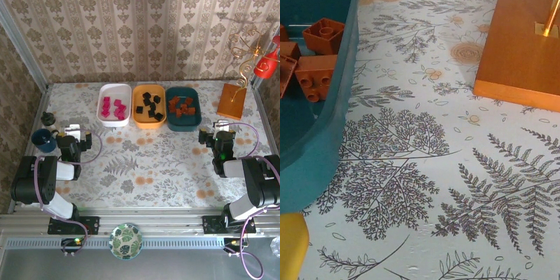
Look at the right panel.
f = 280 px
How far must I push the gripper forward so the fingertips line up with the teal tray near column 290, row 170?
3.9 cm.

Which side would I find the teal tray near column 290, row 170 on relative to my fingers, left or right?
Left.

